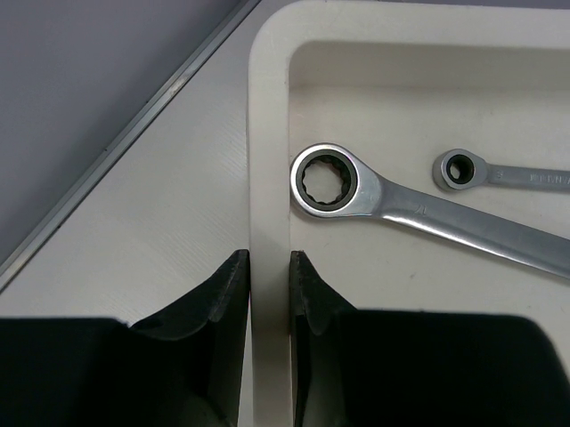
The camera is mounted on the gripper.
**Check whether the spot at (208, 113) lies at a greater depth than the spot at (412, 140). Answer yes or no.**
Yes

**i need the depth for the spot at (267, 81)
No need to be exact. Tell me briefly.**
Looks like 12 cm.

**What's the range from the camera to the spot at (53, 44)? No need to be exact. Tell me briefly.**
Close to 26 cm.

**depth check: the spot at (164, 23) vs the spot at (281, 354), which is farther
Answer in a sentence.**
It's the spot at (164, 23).

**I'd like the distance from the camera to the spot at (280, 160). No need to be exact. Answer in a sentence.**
The spot at (280, 160) sits about 12 cm away.

